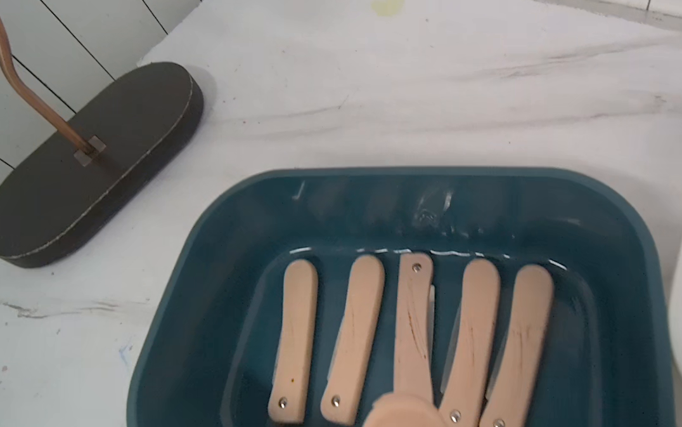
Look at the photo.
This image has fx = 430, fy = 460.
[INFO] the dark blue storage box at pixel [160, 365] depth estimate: 233 millimeters
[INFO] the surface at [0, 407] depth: 335 millimeters
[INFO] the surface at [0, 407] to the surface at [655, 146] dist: 488 millimeters
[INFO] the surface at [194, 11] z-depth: 557 millimeters
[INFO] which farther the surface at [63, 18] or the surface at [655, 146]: the surface at [63, 18]
